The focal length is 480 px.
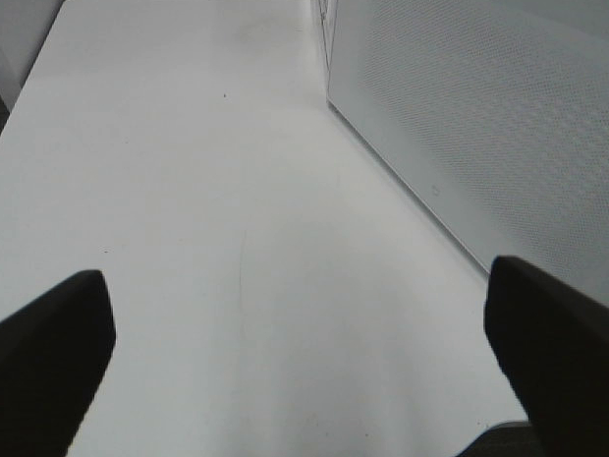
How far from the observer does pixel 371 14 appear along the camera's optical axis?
1.328 ft

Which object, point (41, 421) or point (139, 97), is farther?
point (139, 97)

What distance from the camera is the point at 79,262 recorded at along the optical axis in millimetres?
410

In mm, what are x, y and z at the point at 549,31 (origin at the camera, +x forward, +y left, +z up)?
(269, -136, 110)

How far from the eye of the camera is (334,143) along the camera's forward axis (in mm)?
505

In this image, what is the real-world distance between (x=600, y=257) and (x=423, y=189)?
0.546 ft

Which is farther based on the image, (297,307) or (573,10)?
(297,307)

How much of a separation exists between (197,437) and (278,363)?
7.3cm

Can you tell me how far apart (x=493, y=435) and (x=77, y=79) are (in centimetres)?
54.6

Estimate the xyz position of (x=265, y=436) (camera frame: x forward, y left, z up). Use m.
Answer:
(0.332, 0.026, -0.139)

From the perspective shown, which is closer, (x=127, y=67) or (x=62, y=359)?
(x=62, y=359)

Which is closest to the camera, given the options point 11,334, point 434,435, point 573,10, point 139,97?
point 11,334

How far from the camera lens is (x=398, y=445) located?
13.09 inches

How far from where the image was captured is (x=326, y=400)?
348 mm

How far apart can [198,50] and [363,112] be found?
0.817ft

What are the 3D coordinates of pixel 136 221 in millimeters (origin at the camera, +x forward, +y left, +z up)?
(438, 152, 6)

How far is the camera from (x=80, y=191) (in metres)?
0.457

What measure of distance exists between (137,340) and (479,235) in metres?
0.280

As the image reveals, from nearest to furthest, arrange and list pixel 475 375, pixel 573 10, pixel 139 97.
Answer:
pixel 573 10, pixel 475 375, pixel 139 97

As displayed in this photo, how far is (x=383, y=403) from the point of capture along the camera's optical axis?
1.144ft

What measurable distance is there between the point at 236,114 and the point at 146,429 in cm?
32.7

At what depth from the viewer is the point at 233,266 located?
16.21 inches

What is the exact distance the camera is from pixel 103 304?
0.118 m
